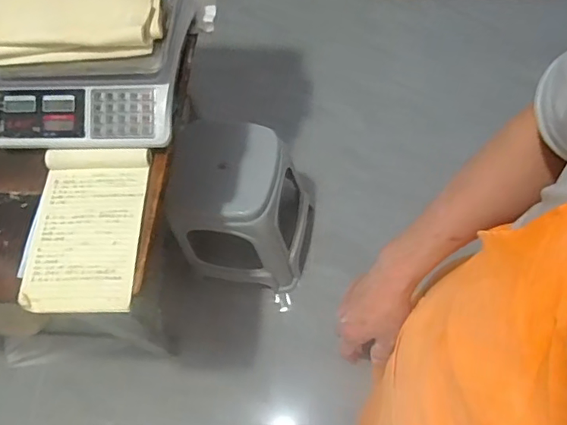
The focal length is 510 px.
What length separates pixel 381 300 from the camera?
1.861ft

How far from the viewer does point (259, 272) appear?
4.890 ft

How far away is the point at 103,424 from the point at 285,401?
517 millimetres

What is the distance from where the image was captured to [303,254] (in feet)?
5.408

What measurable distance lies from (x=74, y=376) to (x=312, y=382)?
2.276 feet

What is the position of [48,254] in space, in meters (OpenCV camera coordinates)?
(-0.391, 0.070, 0.876)

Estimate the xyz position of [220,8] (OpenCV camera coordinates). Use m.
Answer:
(-0.262, -0.852, 2.155)

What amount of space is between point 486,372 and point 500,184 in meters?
0.227

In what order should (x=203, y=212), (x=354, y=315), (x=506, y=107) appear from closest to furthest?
(x=354, y=315) → (x=203, y=212) → (x=506, y=107)

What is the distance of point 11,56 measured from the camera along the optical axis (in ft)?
2.969

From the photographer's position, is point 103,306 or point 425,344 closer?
point 425,344

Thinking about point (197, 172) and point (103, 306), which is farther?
point (197, 172)

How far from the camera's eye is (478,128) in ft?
6.264

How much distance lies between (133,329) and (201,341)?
0.272 metres

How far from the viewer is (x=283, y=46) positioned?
2.148 m

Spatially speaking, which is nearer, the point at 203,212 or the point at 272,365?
the point at 203,212

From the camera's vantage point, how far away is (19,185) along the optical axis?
3.089ft

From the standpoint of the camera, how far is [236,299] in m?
1.566

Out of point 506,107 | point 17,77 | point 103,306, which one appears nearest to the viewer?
point 103,306

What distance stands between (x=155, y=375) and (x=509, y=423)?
1.343m

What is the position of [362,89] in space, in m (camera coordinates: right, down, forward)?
(0.303, -0.469, 1.941)

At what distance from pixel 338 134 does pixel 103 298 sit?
1237 mm

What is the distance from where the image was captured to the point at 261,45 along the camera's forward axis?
84.94 inches
